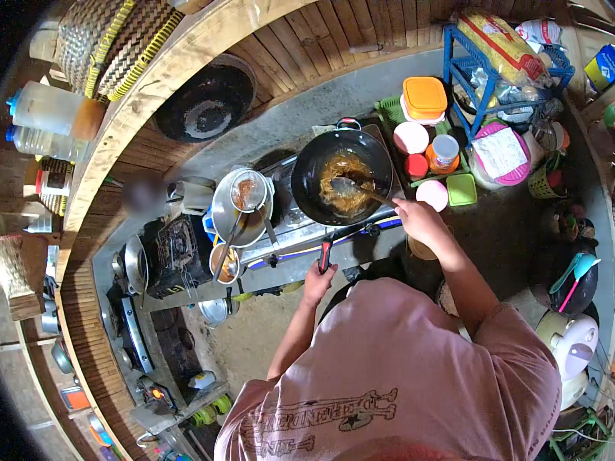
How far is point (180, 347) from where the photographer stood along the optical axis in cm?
224.1

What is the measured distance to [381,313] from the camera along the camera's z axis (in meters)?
0.393

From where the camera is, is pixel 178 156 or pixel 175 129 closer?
pixel 175 129

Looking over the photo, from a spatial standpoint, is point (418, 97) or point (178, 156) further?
point (178, 156)

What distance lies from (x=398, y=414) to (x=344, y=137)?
29.86 inches

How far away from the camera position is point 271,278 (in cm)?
103.0

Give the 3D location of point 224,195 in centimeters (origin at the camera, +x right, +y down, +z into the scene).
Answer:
(-33.8, -14.0, 90.6)

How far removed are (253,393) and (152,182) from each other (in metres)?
0.918

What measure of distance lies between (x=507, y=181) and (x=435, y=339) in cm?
60.2

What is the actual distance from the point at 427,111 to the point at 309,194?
20.38 inches

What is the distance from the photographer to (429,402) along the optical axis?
0.174 meters

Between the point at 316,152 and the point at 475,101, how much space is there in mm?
559

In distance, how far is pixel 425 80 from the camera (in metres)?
0.644

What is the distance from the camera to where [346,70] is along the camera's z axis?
0.634m

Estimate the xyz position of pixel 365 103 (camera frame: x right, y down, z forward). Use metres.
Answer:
(0.223, -0.522, 0.843)

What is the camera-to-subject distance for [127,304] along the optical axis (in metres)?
1.595

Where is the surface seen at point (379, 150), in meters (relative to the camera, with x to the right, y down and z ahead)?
(0.230, -0.262, 0.713)

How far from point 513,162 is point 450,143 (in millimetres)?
227

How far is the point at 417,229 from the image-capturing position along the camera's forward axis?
453 mm

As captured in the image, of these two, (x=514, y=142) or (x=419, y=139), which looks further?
(x=419, y=139)

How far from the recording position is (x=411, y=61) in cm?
59.1
